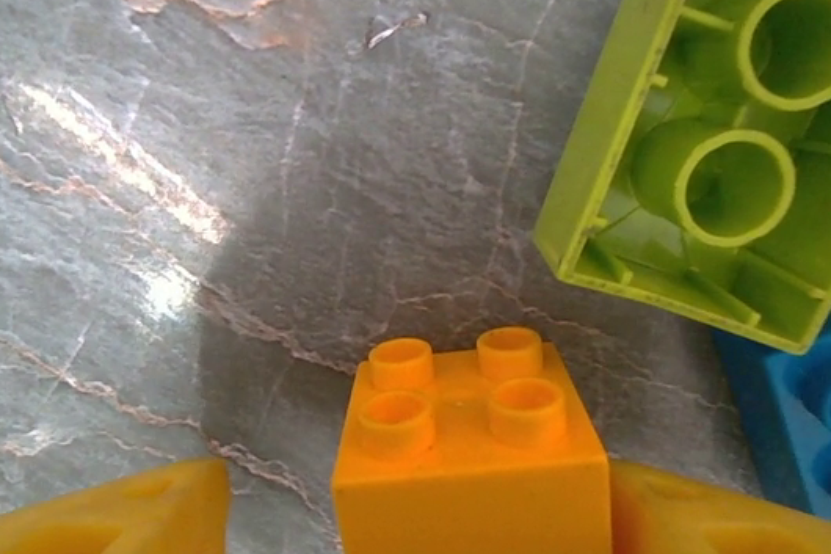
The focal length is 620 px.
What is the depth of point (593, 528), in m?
0.07
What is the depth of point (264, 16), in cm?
8.5
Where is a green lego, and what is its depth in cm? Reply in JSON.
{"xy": [726, 179], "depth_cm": 7.8}
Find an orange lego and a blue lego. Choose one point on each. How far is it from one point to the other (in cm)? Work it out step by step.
Orange lego: at (472, 485), depth: about 7.0 cm
Blue lego: at (820, 411), depth: about 7.8 cm
Difference in the image plane: about 4.6 cm
Depth difference = 7.8 - 7.0 = 0.8 cm
Distance = sqrt(difference in the image plane^2 + depth difference^2) = sqrt(4.6^2 + 0.8^2) = 4.7 cm
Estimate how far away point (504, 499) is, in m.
0.07
